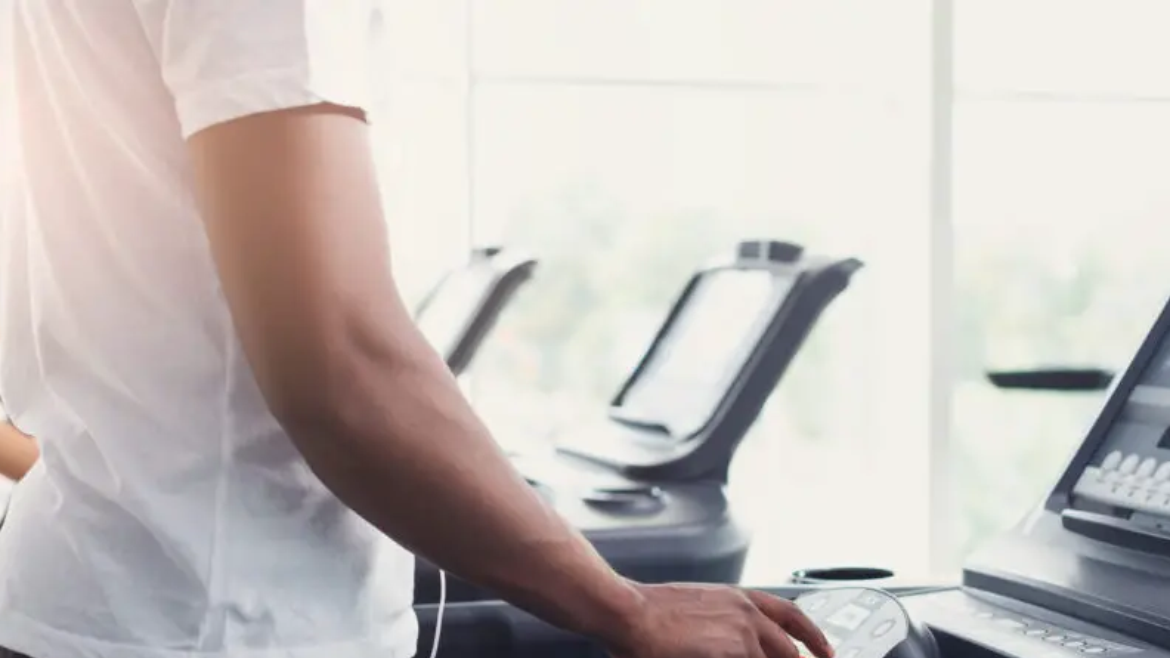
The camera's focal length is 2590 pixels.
* **camera-to-treadmill console at [712, 364] distance (feet):** 9.2
* **the spot at pixel [678, 345] vs the spot at pixel [272, 68] depth delta (feet):** 5.5
* **estimated depth of the spot at pixel [176, 629] (feet):** 4.6
* **the spot at pixel [247, 163] range from camera (feet):** 4.2
* **Euclidean the spot at pixel [176, 629]–the treadmill console at [712, 364] (feet):** 4.8
